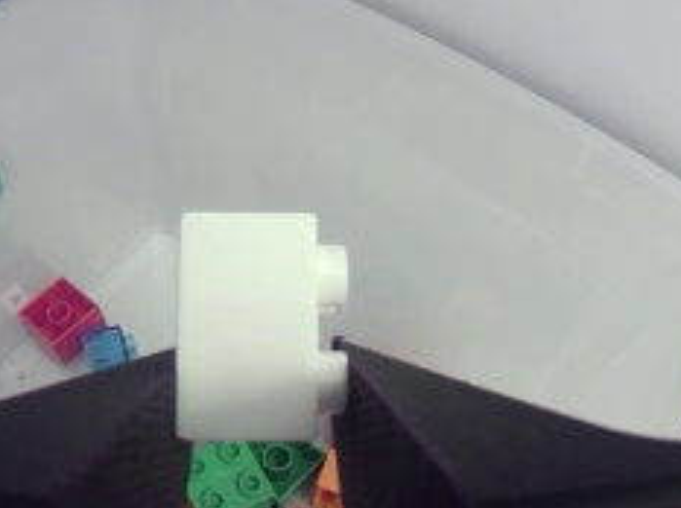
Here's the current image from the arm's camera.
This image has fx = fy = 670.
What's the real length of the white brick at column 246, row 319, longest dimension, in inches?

1.3in.

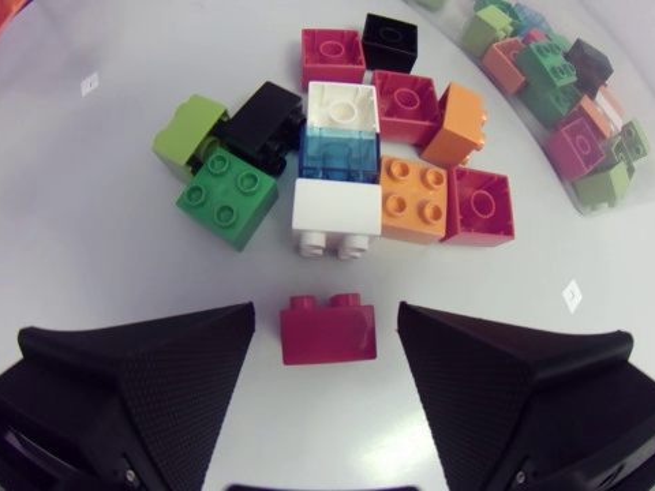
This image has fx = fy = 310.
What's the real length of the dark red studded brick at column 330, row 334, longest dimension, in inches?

1.2in.

